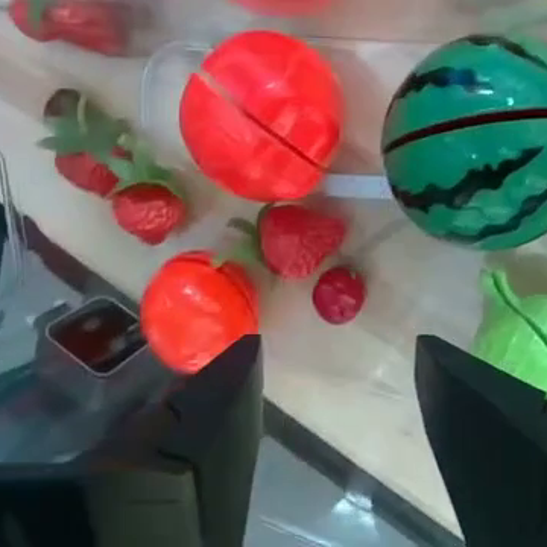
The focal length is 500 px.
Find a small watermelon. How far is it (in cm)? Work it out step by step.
Pixel: (491, 140)
Endpoints: (491, 35), (491, 249)
Size in the image = 249 − 35 = 214 px
Physical size ≈ 5.7 cm
Distance = focal length × physical size ÷ size in the image = 500 × 5.7 ÷ 214 = 13.3 cm
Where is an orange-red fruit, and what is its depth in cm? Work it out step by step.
Pixel: (198, 310)
Endpoints: (147, 338), (245, 276)
Size in the image = √((245 − 147)² + (338 − 276)²) = 116 px
Physical size ≈ 5.2 cm
Distance = focal length × physical size ÷ size in the image = 500 × 5.2 ÷ 116 = 22.4 cm
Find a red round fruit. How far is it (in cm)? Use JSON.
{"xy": [262, 116], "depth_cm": 15.1}
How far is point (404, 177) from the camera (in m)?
0.142
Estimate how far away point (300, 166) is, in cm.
15.7
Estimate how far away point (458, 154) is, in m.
0.128
